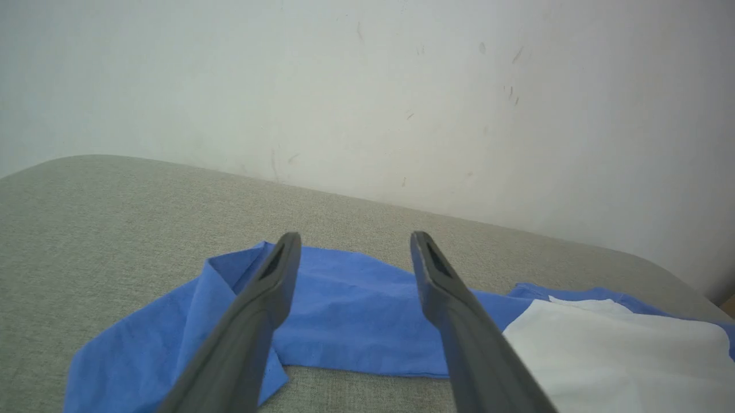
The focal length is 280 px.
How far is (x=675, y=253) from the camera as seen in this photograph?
2.297 feet

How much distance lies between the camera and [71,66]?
44.9 centimetres

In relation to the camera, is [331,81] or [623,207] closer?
[331,81]

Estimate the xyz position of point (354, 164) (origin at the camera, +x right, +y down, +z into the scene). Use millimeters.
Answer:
(-21, -68, 555)

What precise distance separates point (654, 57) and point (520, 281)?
50.0cm

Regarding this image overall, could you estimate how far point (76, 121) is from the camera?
0.495 meters

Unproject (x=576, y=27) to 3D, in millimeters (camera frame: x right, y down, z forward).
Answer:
(345, -283, 441)

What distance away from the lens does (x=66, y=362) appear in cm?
15.4

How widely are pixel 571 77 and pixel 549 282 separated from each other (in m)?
0.373

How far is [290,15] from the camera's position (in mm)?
429

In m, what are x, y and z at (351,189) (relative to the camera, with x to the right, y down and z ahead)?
(-0.029, -0.021, 0.580)

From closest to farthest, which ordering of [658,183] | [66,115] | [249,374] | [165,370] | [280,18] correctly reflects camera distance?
[249,374], [165,370], [280,18], [66,115], [658,183]

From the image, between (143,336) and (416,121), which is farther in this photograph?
(416,121)

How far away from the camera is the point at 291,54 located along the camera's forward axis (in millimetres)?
456

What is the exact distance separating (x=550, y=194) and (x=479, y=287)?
0.426 meters

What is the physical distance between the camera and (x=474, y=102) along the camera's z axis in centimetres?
49.9

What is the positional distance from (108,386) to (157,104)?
19.49 inches

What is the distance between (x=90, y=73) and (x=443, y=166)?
65.0 centimetres

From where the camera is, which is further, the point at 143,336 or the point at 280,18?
the point at 280,18

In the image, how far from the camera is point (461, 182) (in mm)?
577

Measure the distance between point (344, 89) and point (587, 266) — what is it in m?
0.471

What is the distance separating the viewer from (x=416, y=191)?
58.6 cm

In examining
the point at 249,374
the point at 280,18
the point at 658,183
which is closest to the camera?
the point at 249,374
